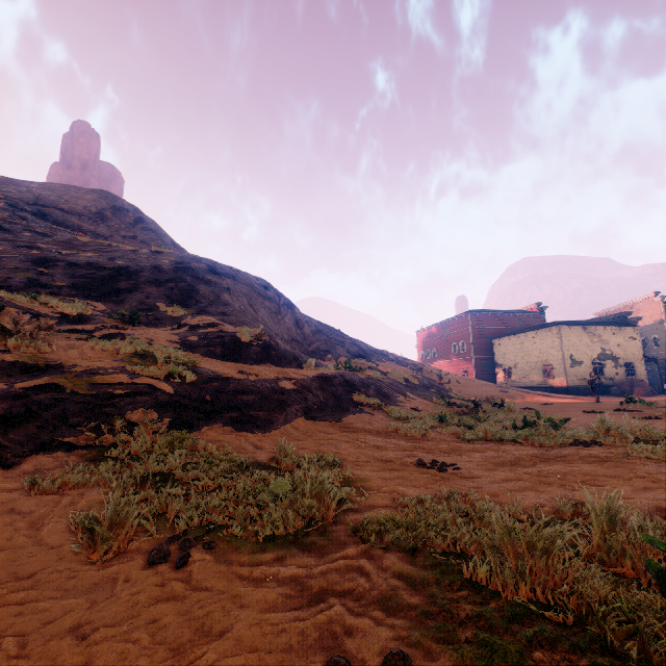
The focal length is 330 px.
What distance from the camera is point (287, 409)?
24.4 ft

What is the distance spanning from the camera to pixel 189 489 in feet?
10.9

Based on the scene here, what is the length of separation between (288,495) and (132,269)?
50.0 feet

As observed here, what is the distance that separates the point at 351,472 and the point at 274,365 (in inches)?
305

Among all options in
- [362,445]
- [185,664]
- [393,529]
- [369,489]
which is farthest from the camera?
[362,445]

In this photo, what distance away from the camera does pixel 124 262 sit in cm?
1560

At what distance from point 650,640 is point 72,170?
96511 mm

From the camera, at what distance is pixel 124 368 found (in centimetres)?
641

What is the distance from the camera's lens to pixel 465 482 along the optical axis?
13.1 feet

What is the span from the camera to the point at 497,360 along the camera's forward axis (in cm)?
4234

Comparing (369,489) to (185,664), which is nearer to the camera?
(185,664)

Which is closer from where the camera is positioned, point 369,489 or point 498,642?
point 498,642

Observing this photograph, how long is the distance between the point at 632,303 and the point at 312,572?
63.1 meters

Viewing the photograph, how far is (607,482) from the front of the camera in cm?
387

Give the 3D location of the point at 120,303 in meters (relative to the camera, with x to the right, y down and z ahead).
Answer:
(-7.87, -1.10, 12.32)

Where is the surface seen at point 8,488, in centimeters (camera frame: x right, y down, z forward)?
(-308, 148, 317)

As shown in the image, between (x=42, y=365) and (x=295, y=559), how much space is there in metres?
5.97

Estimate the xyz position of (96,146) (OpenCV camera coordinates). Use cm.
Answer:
(-5390, -4253, 7581)

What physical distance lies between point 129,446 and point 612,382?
42906mm

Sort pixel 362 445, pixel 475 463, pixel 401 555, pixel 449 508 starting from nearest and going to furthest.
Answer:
pixel 401 555 → pixel 449 508 → pixel 475 463 → pixel 362 445

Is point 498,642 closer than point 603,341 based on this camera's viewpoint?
Yes

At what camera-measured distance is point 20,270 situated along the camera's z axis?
11992 millimetres

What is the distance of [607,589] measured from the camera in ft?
5.57
